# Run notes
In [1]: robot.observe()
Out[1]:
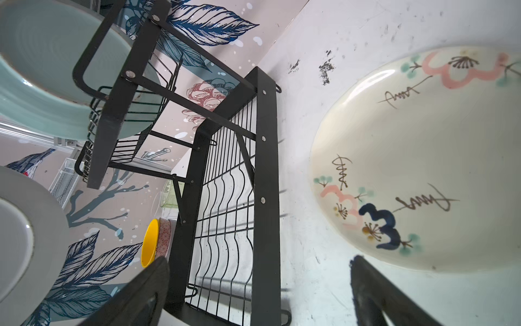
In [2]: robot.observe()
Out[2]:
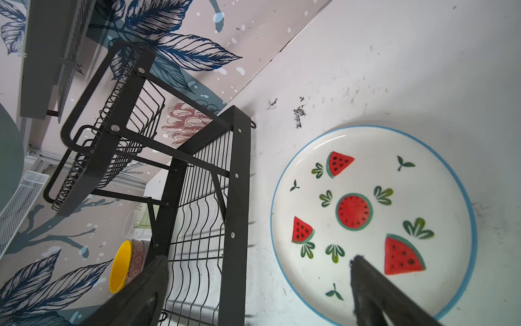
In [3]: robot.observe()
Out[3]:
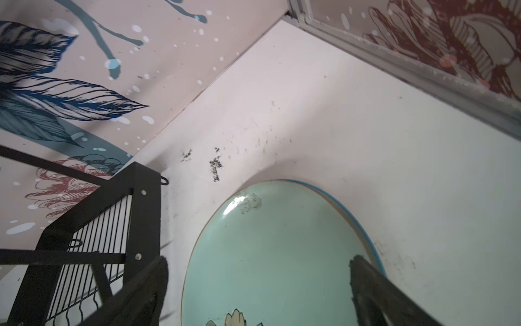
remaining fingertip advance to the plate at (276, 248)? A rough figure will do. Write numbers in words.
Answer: three inches
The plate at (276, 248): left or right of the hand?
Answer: right
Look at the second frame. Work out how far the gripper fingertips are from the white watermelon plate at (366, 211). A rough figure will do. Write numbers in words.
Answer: six inches
